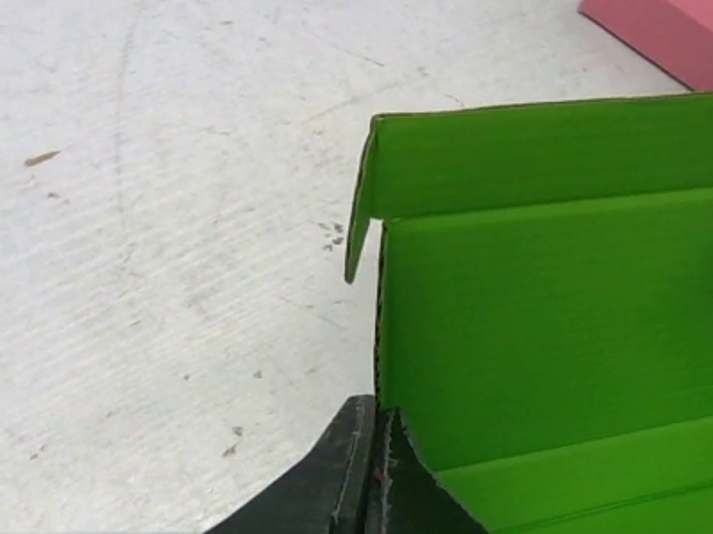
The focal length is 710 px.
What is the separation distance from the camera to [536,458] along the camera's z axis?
0.190 meters

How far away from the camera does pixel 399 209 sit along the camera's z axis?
138 mm

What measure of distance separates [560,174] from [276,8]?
19.2 centimetres

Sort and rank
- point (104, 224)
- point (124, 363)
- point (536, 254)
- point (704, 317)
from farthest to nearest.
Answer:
1. point (104, 224)
2. point (124, 363)
3. point (704, 317)
4. point (536, 254)

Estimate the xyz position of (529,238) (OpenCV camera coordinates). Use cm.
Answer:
(3.7, -0.6, 15.0)

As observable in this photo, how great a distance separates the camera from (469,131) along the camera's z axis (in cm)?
13.1

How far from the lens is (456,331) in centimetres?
16.0

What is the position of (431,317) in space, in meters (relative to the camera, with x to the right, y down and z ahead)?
(0.017, 0.011, 0.156)

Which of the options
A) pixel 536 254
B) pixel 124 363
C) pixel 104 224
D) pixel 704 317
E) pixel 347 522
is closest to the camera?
pixel 347 522

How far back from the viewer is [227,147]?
26.8cm

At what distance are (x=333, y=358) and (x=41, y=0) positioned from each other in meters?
0.195

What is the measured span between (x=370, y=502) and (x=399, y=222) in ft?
0.212

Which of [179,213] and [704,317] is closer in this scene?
[704,317]

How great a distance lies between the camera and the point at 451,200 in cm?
13.9

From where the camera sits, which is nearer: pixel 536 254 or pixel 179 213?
pixel 536 254

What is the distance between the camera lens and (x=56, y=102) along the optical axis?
0.278 metres

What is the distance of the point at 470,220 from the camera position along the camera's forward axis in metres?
0.144

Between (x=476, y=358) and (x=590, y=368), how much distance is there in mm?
34

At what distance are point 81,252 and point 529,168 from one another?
0.169 metres

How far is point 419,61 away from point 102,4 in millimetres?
130

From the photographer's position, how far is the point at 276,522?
0.266 ft

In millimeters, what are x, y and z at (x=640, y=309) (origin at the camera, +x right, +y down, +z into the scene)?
(71, 11, 170)
